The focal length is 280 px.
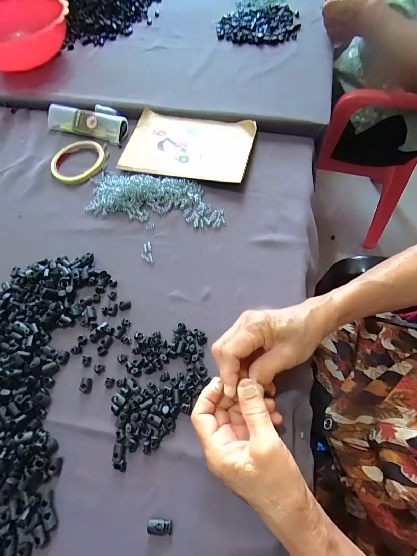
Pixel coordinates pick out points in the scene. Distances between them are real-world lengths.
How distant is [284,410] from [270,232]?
22.7 cm

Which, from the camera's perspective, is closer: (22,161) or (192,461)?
(192,461)

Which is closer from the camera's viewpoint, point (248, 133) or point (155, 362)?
point (155, 362)

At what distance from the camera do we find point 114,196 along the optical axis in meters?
0.421

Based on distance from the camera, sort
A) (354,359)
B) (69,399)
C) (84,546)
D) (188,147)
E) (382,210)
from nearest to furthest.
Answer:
1. (84,546)
2. (69,399)
3. (354,359)
4. (188,147)
5. (382,210)

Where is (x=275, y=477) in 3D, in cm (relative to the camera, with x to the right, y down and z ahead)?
(4.8, 14.4, 20.2)

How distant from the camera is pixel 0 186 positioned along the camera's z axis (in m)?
0.474

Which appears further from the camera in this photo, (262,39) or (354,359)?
(262,39)

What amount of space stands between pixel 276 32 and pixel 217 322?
684 millimetres

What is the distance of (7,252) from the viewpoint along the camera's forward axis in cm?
40.2

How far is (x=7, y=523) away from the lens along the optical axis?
0.248 m

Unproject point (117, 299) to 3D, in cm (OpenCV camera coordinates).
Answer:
(-11.6, 2.8, 35.4)

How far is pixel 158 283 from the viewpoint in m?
0.364

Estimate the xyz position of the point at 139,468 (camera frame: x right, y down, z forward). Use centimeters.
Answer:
(-6.6, 18.2, 26.8)

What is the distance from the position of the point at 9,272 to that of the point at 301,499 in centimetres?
41.7

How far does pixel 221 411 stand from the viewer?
264 mm

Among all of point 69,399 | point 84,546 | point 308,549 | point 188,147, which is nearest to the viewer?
point 308,549

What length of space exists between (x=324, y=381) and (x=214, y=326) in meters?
0.173

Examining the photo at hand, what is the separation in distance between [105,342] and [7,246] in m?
0.228

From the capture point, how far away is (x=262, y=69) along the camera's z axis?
56.4 centimetres

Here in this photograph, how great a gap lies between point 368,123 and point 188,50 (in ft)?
1.409

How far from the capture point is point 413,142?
64.8 centimetres

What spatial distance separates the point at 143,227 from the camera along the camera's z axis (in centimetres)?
40.9
